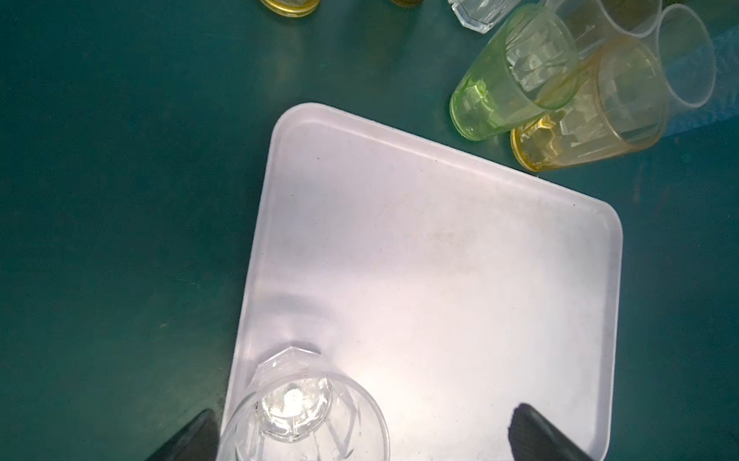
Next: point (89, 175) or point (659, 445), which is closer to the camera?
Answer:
Point (89, 175)
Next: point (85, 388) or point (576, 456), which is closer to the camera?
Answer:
Point (576, 456)
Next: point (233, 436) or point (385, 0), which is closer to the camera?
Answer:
Point (233, 436)
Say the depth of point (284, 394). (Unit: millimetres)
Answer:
205 mm
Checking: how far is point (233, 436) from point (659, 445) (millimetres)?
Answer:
481 mm
